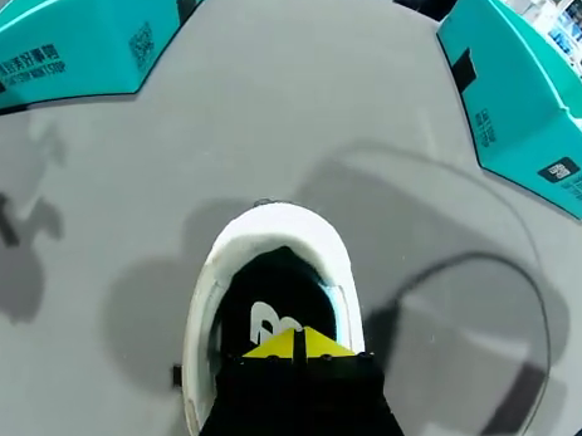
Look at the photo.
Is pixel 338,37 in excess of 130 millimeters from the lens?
Yes
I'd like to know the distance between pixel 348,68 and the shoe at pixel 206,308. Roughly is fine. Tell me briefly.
Roughly 290 millimeters in a straight line.
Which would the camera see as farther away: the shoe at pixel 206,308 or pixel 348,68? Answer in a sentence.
Pixel 348,68, it's more distant.
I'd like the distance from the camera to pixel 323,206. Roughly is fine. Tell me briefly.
Somewhere near 216 millimeters.
